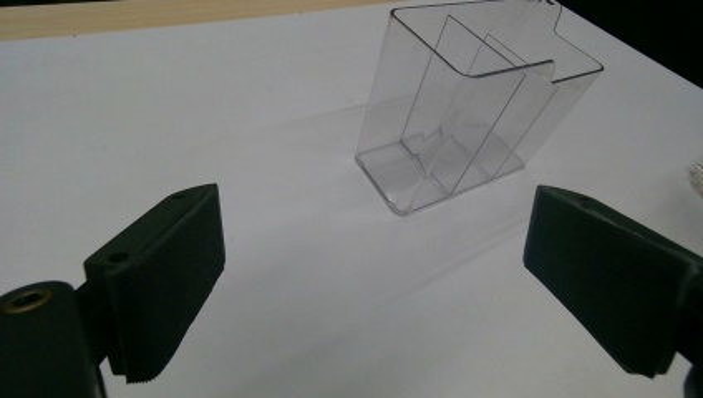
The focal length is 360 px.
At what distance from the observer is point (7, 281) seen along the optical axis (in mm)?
164

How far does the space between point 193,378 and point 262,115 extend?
0.176 m

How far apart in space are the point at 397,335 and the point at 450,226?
0.081m

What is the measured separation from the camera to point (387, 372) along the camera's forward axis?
0.168 meters

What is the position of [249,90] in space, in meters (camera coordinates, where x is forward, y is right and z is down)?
(0.276, -0.079, -0.084)

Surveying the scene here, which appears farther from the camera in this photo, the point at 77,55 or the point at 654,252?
the point at 77,55

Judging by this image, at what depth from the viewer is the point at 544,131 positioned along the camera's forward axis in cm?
23.9

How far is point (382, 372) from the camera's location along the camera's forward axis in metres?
0.168

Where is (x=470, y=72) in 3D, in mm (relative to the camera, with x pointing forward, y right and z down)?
(200, 66, -71)

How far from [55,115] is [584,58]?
0.333 metres

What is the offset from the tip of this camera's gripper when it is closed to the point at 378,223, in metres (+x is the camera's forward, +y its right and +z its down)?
(0.109, 0.007, 0.013)

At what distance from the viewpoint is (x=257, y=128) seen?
0.253 meters

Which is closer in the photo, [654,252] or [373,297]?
[654,252]

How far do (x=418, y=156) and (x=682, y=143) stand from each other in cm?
31.9

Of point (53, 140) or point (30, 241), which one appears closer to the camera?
point (30, 241)

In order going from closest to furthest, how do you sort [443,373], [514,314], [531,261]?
[531,261] < [443,373] < [514,314]

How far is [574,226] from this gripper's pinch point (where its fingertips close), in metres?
0.051

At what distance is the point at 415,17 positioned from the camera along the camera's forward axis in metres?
0.186

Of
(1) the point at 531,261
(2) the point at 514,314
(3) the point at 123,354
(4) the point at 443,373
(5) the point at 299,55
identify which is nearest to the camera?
(3) the point at 123,354

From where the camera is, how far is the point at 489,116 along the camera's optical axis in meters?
0.182

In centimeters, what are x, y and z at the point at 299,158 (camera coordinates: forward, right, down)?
(24.2, -3.5, -2.7)

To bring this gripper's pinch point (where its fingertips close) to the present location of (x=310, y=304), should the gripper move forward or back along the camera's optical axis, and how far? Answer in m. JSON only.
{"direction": "forward", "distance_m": 0.070}

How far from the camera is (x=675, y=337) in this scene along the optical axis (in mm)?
64

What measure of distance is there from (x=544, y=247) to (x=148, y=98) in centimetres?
26.4

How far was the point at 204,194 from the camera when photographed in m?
0.089

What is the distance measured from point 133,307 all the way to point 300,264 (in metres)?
0.133

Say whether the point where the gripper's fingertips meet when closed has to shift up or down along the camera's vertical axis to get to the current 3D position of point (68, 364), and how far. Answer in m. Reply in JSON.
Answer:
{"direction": "down", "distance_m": 0.020}
